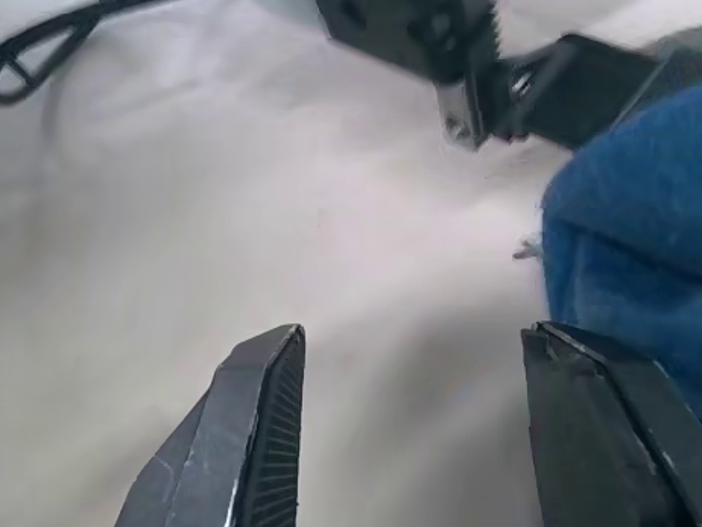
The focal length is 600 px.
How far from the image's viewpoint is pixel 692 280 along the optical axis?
3.49 inches

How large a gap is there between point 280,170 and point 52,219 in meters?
0.07

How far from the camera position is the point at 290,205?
0.596ft

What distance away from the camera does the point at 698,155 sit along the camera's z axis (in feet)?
0.26

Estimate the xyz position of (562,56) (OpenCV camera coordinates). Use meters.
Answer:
(0.042, -0.041, 0.120)

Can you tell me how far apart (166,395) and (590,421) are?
11.4cm

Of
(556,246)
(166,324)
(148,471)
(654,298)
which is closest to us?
(148,471)

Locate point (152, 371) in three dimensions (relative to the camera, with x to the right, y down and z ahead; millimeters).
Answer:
(-52, 29, 158)

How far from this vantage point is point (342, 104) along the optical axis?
200 millimetres

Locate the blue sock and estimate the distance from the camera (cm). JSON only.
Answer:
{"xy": [701, 204], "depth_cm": 8.0}

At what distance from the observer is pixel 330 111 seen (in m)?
0.20

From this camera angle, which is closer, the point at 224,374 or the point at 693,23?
the point at 224,374

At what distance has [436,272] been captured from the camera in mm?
162

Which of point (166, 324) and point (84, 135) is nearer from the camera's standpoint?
point (166, 324)

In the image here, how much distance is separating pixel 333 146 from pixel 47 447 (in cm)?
11.7

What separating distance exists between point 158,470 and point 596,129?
3.59 inches

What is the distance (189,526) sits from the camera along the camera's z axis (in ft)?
0.19

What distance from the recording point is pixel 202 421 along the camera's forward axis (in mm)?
70
